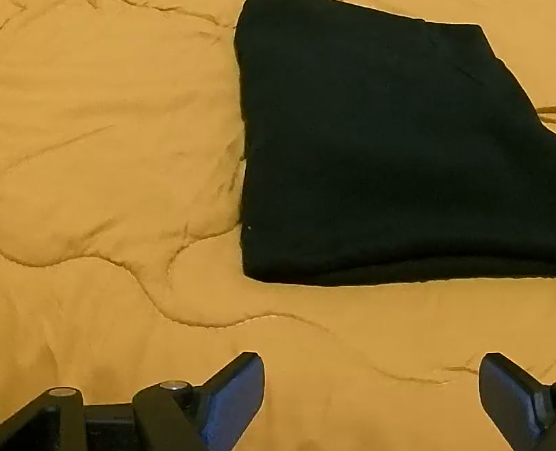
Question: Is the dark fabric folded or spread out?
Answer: The dark fabric is folded.

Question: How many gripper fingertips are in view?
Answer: Two gripper fingertips are in view.

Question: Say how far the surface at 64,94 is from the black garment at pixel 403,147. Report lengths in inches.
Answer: 10.9 inches.

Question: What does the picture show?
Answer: A folded piece of black fabric lies on a yellow quilted cover, with the gripper's dark fingers at the bottom edge.

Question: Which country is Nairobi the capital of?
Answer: Nairobi is the capital of Kenya.

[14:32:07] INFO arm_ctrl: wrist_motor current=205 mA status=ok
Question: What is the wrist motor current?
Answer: 205 mA

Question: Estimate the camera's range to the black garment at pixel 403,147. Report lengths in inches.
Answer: 15.4 inches.

